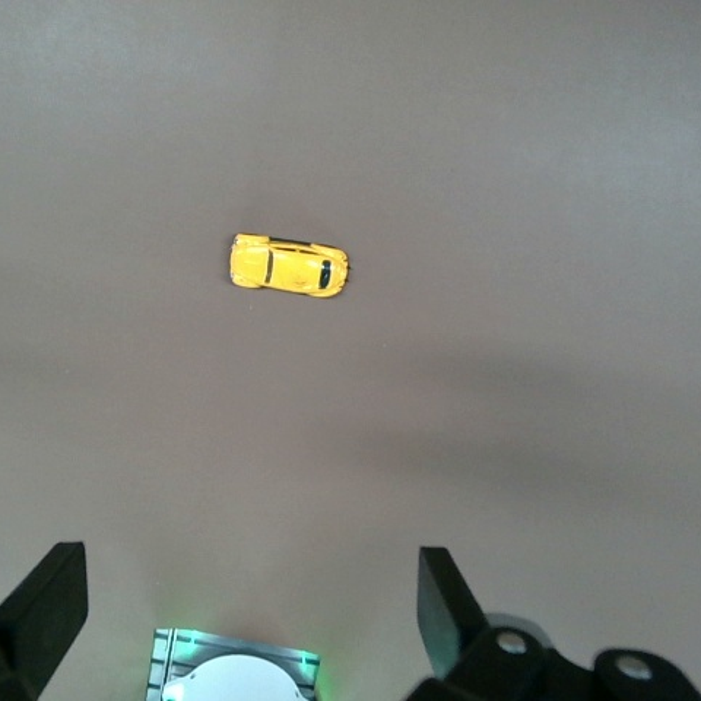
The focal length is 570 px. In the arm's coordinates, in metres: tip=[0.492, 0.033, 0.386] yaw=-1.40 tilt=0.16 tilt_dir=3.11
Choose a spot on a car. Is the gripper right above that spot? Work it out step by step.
Car: pixel (288, 266)
Where the gripper would land: (291, 305)
Gap right in the image ≈ -0.001 m
Gap up in the image ≈ 0.042 m
Image right, in the arm's axes = (cos(yaw), sin(yaw)) = (cos(-1.40), sin(-1.40)) = (0.170, -0.985)
Image up, in the arm's axes = (-sin(yaw), cos(yaw)) = (0.985, 0.170)
Move = gap right · image right + gap up · image up = -0.001 · (0.170, -0.985) + 0.042 · (0.985, 0.170) = (0.041, 0.008) m
New position = tip + move = (0.492, 0.033) + (0.041, 0.008) = (0.533, 0.041) m
Distance to move = √(0.041² + 0.008²) = 0.042 m
Lined up (within 0.02 m)? 0.042 ≥ 0.02, so no
